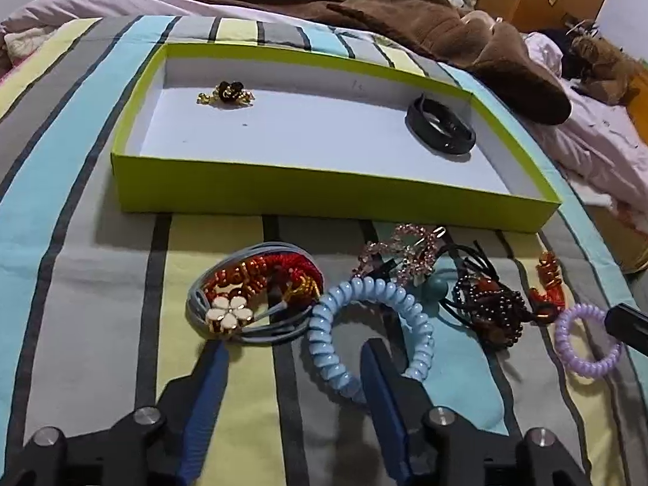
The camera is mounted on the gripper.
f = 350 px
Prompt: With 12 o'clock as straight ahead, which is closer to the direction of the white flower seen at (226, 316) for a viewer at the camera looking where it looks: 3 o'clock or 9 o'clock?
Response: 9 o'clock

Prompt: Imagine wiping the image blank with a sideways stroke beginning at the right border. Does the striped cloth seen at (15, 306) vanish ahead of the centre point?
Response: no

